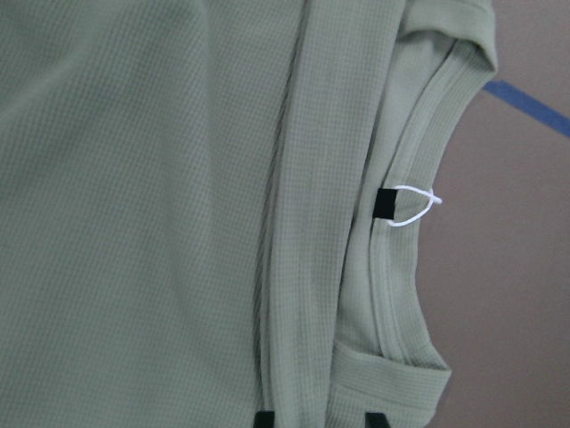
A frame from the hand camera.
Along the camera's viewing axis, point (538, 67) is 22.2 cm out.
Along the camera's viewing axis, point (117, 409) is 16.7 cm out.
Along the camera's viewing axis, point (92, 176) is 16.8 cm out.
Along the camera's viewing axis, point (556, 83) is 22.4 cm out.
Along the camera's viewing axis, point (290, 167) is 18.5 cm out.
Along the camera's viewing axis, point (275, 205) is 18.5 cm out.
